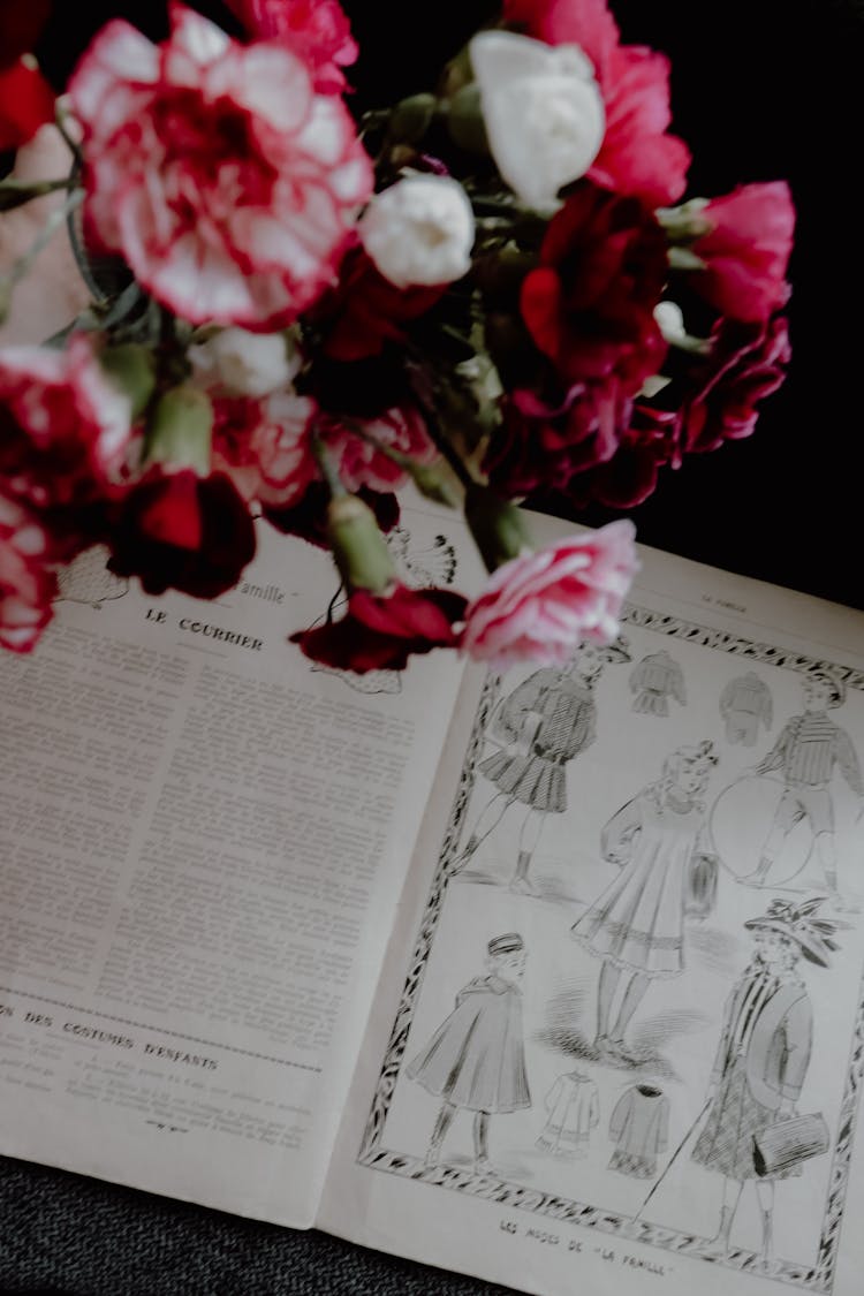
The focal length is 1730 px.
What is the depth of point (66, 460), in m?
0.408
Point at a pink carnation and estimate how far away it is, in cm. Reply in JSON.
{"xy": [553, 599], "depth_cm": 42.6}
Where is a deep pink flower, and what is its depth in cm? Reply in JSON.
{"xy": [217, 169], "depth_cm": 38.7}
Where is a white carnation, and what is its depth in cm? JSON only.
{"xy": [538, 113], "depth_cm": 39.7}
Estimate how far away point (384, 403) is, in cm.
46.7
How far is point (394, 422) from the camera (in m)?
0.475
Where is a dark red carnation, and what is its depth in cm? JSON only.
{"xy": [599, 289], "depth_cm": 41.3}
